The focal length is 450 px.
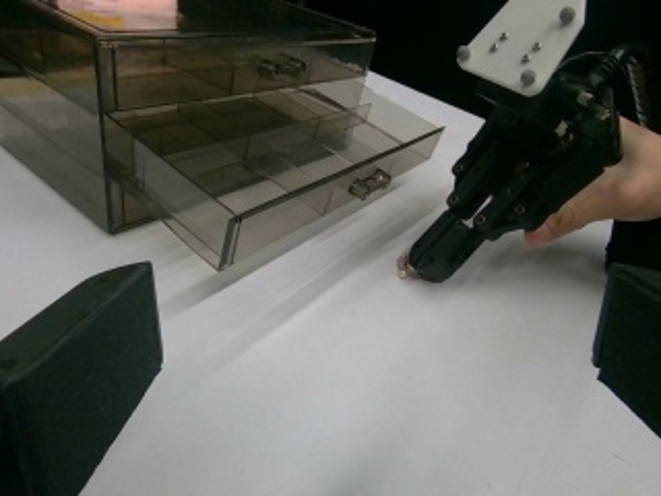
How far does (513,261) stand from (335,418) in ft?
0.65

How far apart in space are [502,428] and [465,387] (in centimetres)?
2.5

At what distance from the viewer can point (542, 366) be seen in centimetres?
24.4

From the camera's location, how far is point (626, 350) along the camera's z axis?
0.08 m

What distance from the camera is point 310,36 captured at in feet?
0.98

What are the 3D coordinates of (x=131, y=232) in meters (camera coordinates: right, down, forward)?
(-0.115, -0.009, 0.259)

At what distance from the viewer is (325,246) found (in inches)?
11.36

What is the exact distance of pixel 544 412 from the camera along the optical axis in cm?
21.9

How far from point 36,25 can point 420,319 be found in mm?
253

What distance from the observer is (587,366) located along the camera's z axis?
0.826 ft

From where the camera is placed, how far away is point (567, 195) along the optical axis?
0.795 feet

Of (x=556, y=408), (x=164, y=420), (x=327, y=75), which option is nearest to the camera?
(x=164, y=420)

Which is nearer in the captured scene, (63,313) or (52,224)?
(63,313)

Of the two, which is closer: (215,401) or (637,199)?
(215,401)

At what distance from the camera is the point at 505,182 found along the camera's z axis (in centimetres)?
26.9

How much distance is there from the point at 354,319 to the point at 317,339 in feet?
0.09

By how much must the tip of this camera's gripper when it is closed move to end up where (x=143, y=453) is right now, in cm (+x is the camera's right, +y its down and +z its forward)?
(-7.9, 6.7, 5.0)

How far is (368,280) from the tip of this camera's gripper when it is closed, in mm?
159

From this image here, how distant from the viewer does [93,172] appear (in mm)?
240

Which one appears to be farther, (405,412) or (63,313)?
(405,412)

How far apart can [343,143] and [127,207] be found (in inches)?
8.18

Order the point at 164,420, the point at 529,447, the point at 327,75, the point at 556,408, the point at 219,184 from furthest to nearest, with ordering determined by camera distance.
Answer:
1. the point at 327,75
2. the point at 219,184
3. the point at 556,408
4. the point at 529,447
5. the point at 164,420

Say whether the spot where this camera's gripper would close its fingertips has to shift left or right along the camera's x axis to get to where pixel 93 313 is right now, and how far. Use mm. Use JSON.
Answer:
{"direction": "left", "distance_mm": 46}

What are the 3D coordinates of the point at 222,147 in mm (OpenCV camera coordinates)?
(-68, -63, 285)

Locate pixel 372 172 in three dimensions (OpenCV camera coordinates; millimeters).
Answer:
(27, -47, 281)

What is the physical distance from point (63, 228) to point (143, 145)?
72mm

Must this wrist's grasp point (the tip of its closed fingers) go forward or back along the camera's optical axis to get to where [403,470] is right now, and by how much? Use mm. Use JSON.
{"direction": "forward", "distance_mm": 66}
